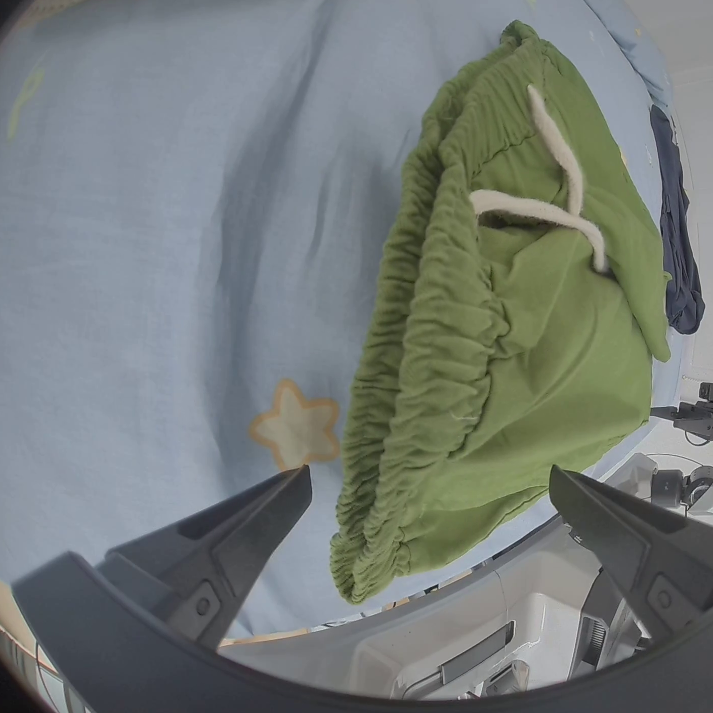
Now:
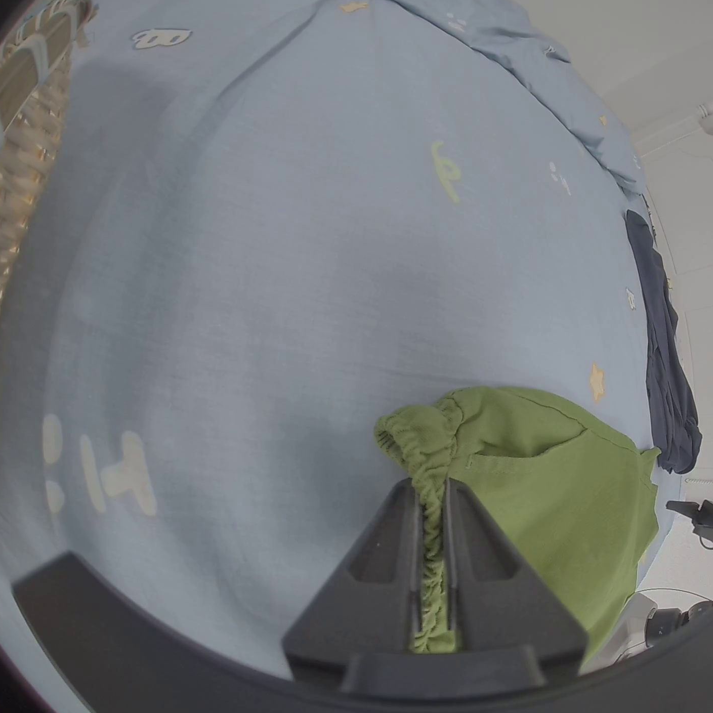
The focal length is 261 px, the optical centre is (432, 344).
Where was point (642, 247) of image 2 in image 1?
[663, 135]
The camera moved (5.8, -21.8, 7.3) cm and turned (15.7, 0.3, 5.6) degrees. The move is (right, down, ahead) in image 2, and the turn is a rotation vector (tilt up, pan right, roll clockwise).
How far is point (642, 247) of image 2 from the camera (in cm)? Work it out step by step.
Same point in image 1: (663, 135)
Lens distortion: too large to triangulate
Depth ≈ 42.8 cm
